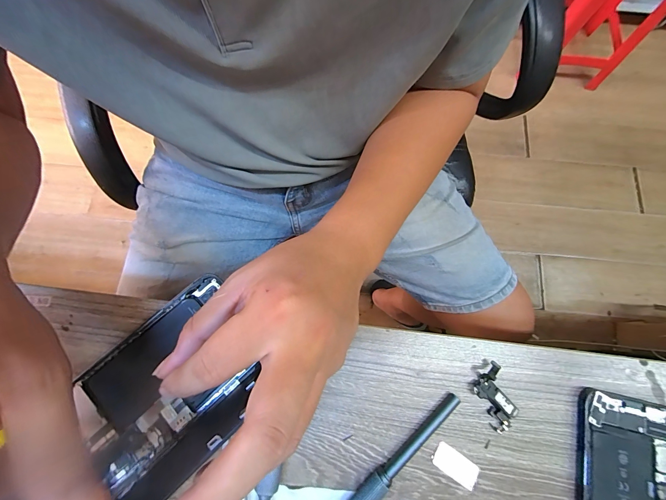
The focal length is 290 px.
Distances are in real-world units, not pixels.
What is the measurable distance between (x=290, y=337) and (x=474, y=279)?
35.6 centimetres

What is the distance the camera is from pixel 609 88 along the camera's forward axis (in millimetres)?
1139

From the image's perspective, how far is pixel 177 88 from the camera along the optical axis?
0.835ft

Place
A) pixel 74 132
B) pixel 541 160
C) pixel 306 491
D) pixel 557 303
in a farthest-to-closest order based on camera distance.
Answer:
pixel 541 160 > pixel 557 303 > pixel 74 132 > pixel 306 491

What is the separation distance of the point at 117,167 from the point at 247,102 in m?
0.263

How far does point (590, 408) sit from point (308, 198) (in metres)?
0.346

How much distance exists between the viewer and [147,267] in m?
0.398

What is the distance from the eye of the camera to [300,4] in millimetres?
192

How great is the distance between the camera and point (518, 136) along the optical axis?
109.4 cm

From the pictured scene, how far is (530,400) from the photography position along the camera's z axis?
0.213 metres

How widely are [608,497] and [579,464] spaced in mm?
22

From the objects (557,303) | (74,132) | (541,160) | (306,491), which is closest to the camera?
(306,491)

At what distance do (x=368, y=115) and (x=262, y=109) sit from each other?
4.14 inches

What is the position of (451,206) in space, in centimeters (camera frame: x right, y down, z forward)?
(17.3, -6.3, 42.1)

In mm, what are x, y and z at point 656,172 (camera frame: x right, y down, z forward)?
(1136, -272, 1011)

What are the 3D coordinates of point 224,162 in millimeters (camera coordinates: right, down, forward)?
(-120, -97, 318)

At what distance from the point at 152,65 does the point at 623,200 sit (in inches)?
56.35

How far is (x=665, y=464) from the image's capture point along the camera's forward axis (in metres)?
0.198

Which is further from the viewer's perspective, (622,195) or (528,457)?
(622,195)

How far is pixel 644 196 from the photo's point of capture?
1.021 meters

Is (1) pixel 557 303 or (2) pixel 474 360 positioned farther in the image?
(1) pixel 557 303

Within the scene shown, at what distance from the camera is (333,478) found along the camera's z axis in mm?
200

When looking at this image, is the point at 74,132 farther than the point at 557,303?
No
